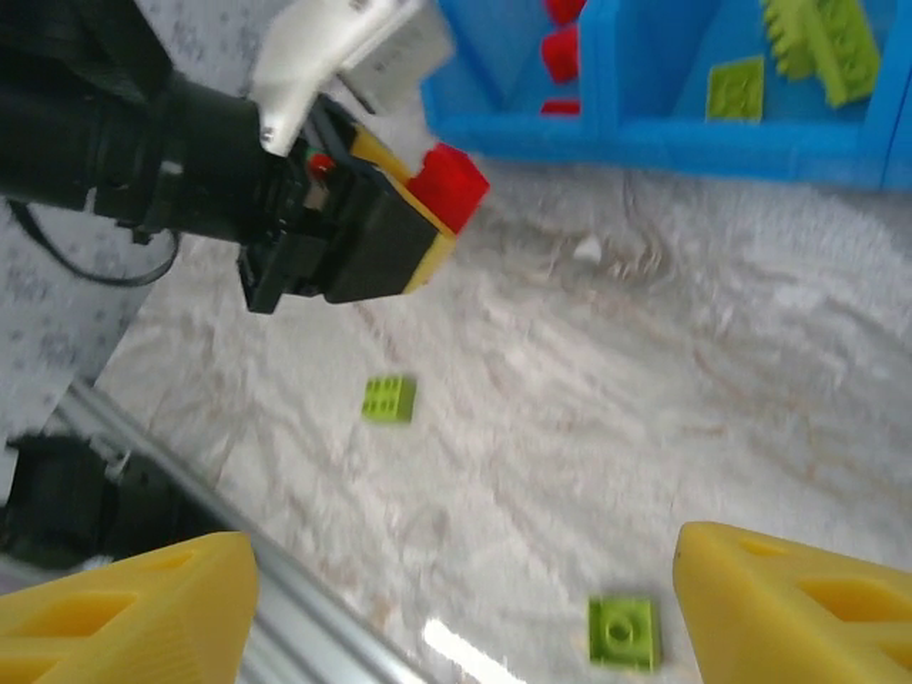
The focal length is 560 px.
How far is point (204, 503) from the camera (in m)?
0.473
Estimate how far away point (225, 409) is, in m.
0.516
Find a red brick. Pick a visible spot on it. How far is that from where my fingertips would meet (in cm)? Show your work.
Where the fingertips would meet: at (464, 553), depth: about 9.3 cm
Red brick: at (449, 178), depth: about 26.5 cm
Ahead = object depth - fingertip depth = 26.5 - 9.3 = 17.2 cm
Right of the fingertips: about -0.5 cm
Down from the fingertips: about -11.3 cm
Distance = sqrt(ahead^2 + right^2 + down^2) = sqrt(17.2^2 + (-0.5)^2 + (-11.3)^2) = 20.6 cm
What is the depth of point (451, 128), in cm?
42.7
